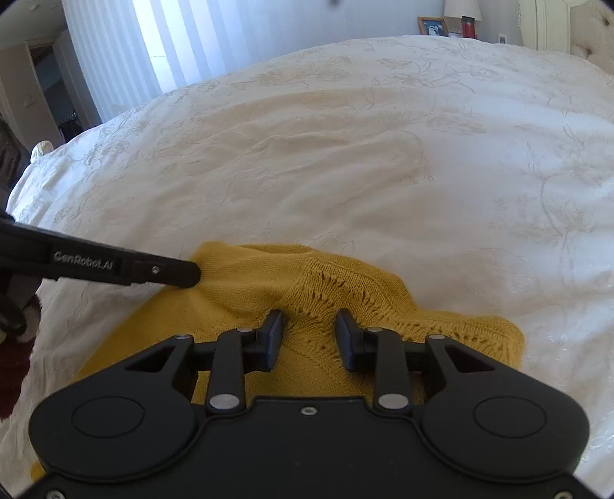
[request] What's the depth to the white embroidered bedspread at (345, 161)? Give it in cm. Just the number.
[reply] 25.9
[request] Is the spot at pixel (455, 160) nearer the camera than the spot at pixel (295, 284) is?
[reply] No.
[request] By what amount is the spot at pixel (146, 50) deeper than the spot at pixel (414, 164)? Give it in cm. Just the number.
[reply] 71.5
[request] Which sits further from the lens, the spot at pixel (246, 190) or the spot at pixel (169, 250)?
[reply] spot at pixel (246, 190)
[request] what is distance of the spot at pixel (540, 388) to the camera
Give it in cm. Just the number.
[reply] 4.8
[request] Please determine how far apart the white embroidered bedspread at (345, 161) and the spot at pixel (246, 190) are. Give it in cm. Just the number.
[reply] 9.8
